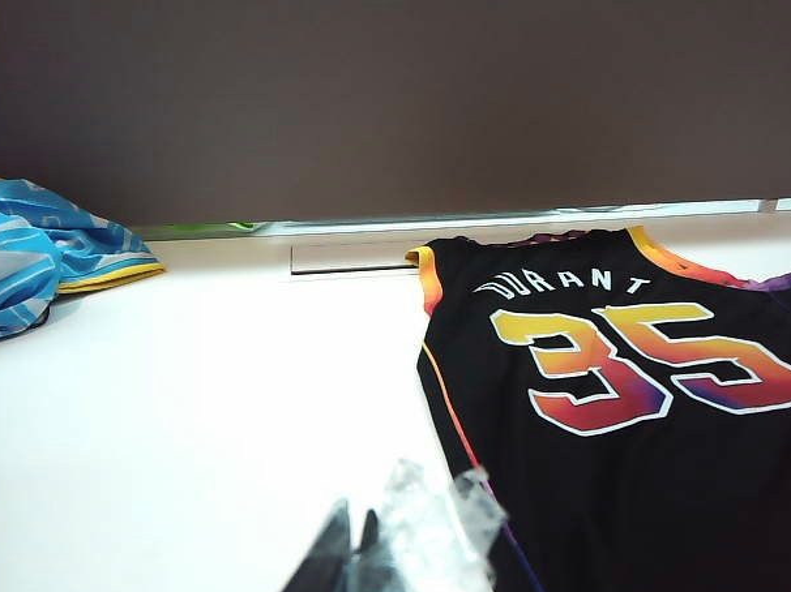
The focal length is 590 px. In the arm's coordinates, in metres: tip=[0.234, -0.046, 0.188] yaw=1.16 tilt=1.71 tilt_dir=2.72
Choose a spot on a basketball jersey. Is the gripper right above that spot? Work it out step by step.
Basketball jersey: pixel (638, 411)
Going straight down, the gripper lands: below the picture
Gap right in the picture ≈ 0.160 m
Gap up in the picture ≈ 0.276 m
Picture right, in the arm's axes = (cos(yaw), sin(yaw)) = (cos(1.16), sin(1.16)) = (0.399, 0.917)
Picture up, in the arm's axes = (-sin(yaw), cos(yaw)) = (-0.917, 0.399)
Move = gap right × picture right + gap up × picture up = 0.160 × (0.399, 0.917) + 0.276 × (-0.917, 0.399) = (-0.189, 0.257) m
Goal = tip + move = (0.234, -0.046) + (-0.189, 0.257) = (0.045, 0.211) m
Distance to move = √((-0.189)² + 0.257²) = 0.319 m
Lined up (within 0.02 m)? 0.319 ≥ 0.02, so no
